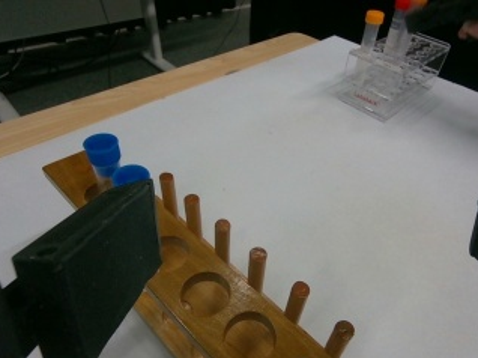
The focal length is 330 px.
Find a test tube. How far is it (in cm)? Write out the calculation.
Location: (101, 146)
Edges: (91, 164), (119, 154)
Size in the image = √((119 − 91)² + (164 − 154)²) = 30 px
Real size ≈ 1.4 cm
Depth = focal length × real size / size in the image = 330 × 1.4 / 30 = 15.4 cm
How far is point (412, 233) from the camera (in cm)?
30.5
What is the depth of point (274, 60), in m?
0.553
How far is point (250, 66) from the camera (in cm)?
52.4
